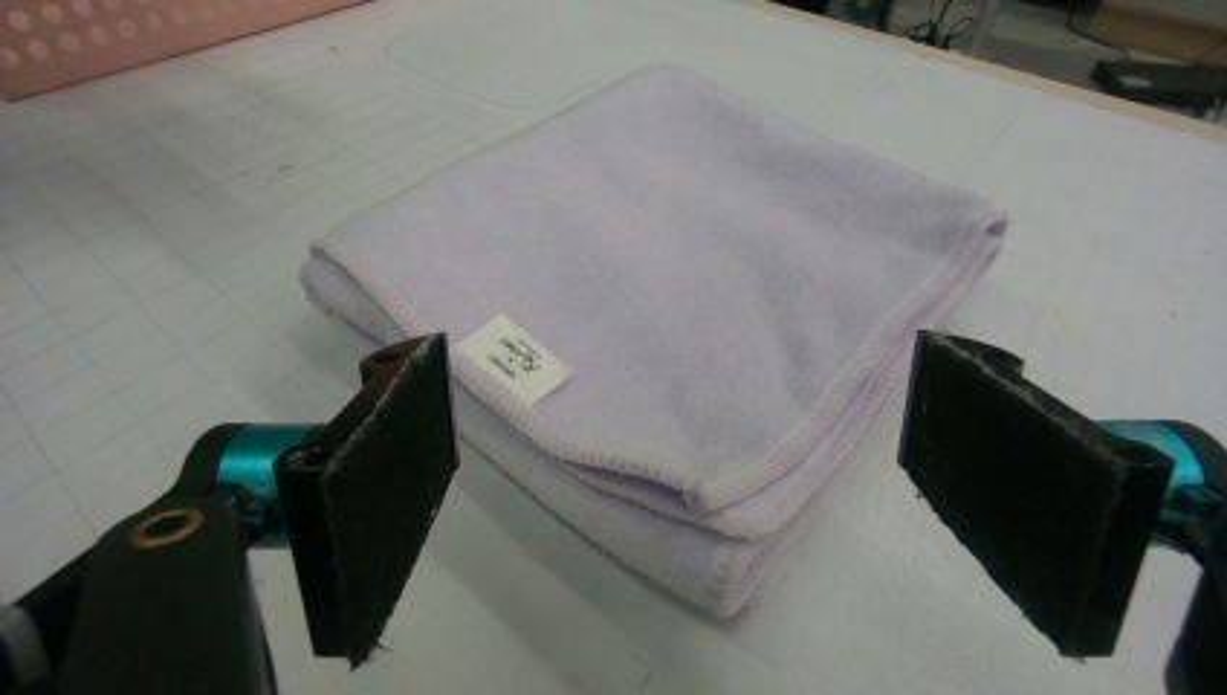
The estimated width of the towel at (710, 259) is 16.0 centimetres.
